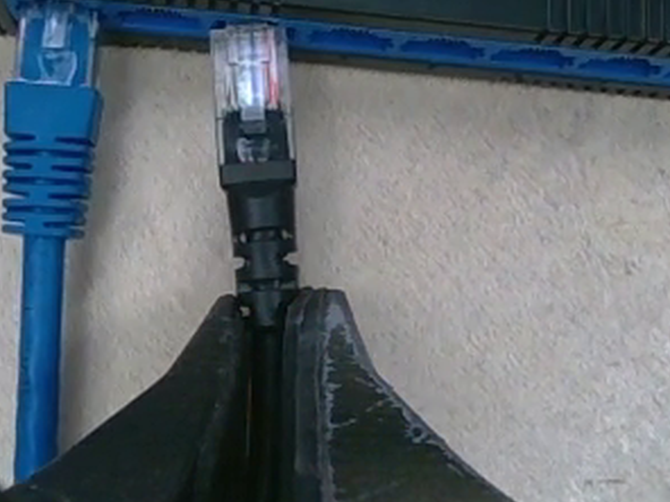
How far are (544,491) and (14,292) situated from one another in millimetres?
89

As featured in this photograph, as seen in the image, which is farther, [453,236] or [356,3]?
[453,236]

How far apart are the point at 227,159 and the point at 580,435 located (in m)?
0.072

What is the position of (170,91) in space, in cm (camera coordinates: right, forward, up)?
(-2.7, 15.7, 2.6)

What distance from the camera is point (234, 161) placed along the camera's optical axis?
0.141 metres

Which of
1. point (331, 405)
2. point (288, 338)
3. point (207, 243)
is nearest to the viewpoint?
point (331, 405)

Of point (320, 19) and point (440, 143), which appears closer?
point (320, 19)

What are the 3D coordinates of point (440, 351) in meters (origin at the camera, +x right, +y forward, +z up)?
(0.017, 0.159, -0.016)

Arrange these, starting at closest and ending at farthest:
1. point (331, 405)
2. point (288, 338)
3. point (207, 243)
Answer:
point (331, 405), point (288, 338), point (207, 243)

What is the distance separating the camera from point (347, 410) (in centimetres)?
9.7

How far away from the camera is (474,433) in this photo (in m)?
0.158

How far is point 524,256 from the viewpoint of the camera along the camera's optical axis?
0.162m

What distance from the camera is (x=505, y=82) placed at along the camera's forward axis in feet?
0.535

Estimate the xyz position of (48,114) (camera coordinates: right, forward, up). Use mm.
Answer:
(-41, 137, 20)

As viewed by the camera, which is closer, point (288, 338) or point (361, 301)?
point (288, 338)

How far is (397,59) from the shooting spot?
0.155 m

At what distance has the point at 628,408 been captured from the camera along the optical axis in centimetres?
16.2

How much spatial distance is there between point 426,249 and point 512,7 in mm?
42

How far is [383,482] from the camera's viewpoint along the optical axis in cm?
8.0

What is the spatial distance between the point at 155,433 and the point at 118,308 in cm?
6.4

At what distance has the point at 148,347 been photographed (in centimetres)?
15.3

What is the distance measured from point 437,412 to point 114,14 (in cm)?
7.9

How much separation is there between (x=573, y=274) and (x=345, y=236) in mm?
39
